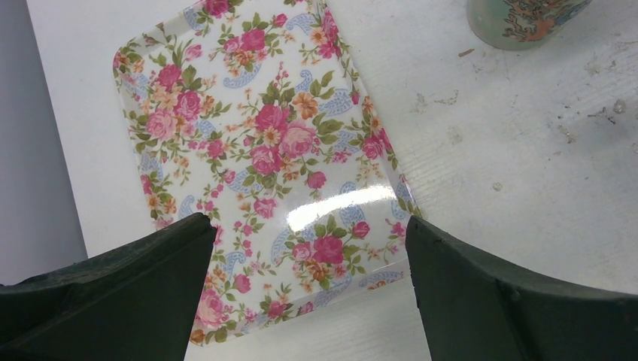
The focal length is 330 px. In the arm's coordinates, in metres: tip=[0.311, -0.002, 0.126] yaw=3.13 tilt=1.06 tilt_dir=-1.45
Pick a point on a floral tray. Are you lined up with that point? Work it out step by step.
Floral tray: at (264, 152)
Where the gripper would land if lowered straight down: (343, 228)
Error right in the image ≈ -0.070 m
Error up in the image ≈ 0.065 m
Image right, in the arm's axes = (cos(yaw), sin(yaw)) = (cos(3.13), sin(3.13)) = (-1.000, 0.012)
Image up, in the arm's axes = (-sin(yaw), cos(yaw)) = (-0.012, -1.000)
Move = error right × image right + error up × image up = -0.070 × (-1.000, 0.012) + 0.065 × (-0.012, -1.000) = (0.069, -0.066) m
Goal = tip + move = (0.311, -0.002) + (0.069, -0.066) = (0.380, -0.068) m
Distance to move = √(0.069² + (-0.066)²) = 0.095 m
Lined up (within 0.02 m)? 0.095 ≥ 0.02, so no
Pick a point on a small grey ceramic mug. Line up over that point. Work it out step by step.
Small grey ceramic mug: at (514, 24)
Where the gripper would land if lowered straight down: (343, 228)
Error right in the image ≈ 0.121 m
Error up in the image ≈ 0.135 m
Image right, in the arm's axes = (cos(yaw), sin(yaw)) = (cos(3.13), sin(3.13)) = (-1.000, 0.012)
Image up, in the arm's axes = (-sin(yaw), cos(yaw)) = (-0.012, -1.000)
Move = error right × image right + error up × image up = 0.121 × (-1.000, 0.012) + 0.135 × (-0.012, -1.000) = (-0.123, -0.134) m
Goal = tip + move = (0.311, -0.002) + (-0.123, -0.134) = (0.188, -0.136) m
Distance to move = √((-0.123)² + (-0.134)²) = 0.182 m
Lined up to begin with (within 0.02 m)? 0.182 ≥ 0.02, so no
